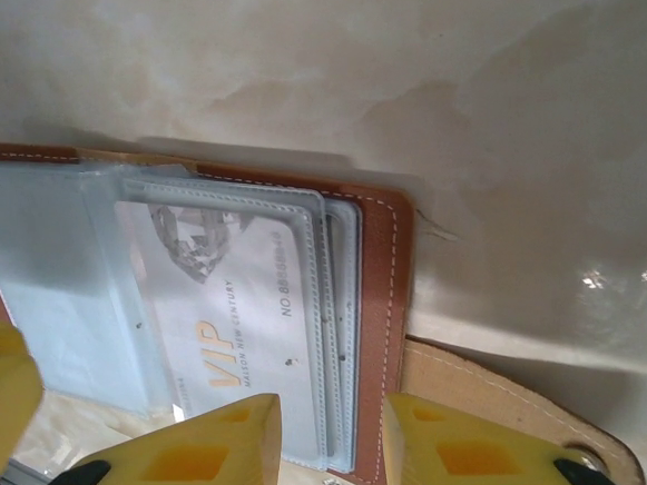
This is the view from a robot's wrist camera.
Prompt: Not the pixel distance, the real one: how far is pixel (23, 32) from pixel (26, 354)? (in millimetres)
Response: 90 mm

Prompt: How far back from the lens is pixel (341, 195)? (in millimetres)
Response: 100 mm

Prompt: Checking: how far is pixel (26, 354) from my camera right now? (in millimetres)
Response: 117 mm

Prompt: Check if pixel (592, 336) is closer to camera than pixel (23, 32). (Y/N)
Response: Y

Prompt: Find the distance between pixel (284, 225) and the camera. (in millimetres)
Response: 103 mm

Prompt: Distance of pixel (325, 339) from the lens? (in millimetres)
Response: 116 mm

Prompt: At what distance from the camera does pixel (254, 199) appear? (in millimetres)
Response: 102 mm

